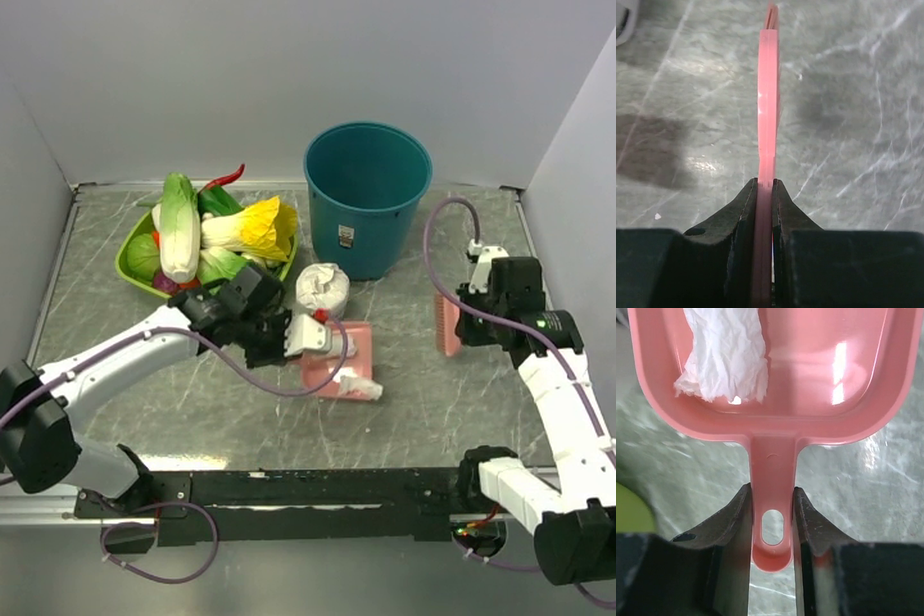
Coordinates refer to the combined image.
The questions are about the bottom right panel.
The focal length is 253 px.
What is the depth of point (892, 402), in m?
0.126
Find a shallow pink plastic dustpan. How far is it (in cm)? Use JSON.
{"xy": [838, 379], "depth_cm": 15.3}
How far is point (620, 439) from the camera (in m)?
0.248
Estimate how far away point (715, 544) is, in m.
0.068
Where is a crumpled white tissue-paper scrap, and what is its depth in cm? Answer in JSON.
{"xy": [726, 352], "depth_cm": 13.3}
